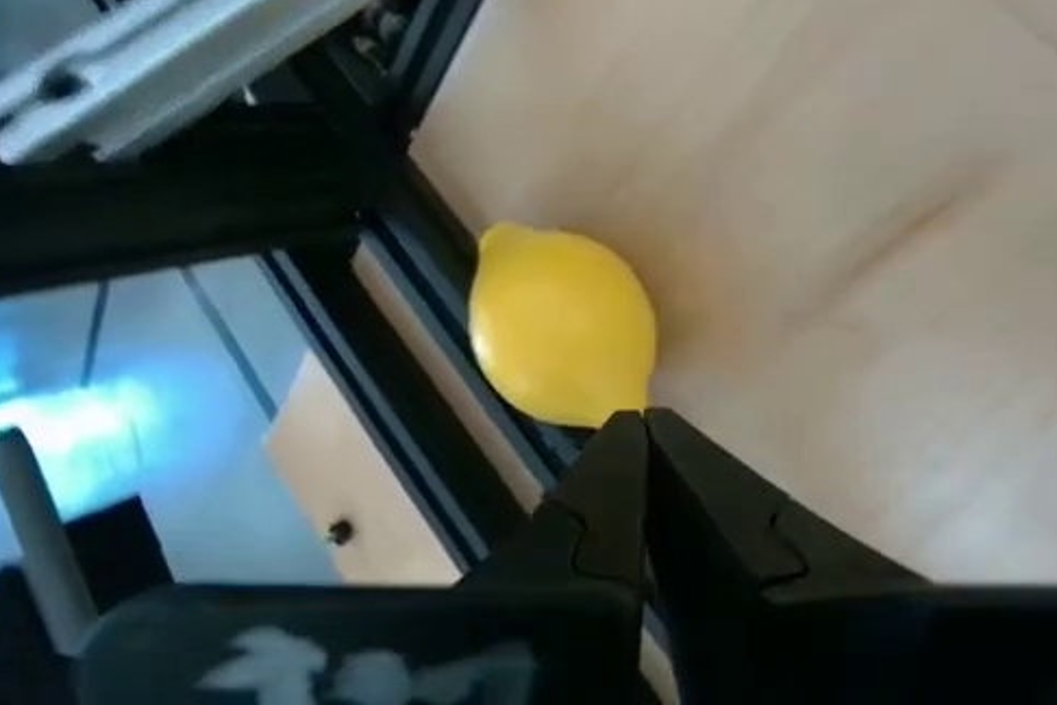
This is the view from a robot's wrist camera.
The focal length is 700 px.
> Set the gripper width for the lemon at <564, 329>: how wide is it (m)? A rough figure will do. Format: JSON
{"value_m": 0.05}
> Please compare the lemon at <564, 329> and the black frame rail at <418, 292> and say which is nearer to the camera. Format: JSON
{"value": "lemon"}
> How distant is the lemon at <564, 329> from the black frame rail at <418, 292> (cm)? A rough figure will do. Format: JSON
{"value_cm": 7}
